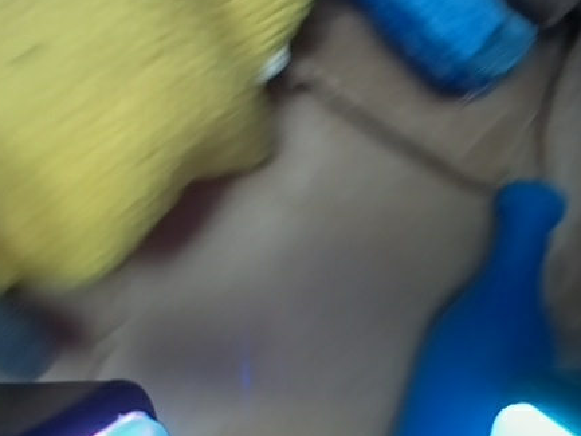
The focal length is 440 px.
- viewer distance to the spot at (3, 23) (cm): 7
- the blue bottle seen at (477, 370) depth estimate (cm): 9
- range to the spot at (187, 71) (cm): 7
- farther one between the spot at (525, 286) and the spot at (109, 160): spot at (525, 286)
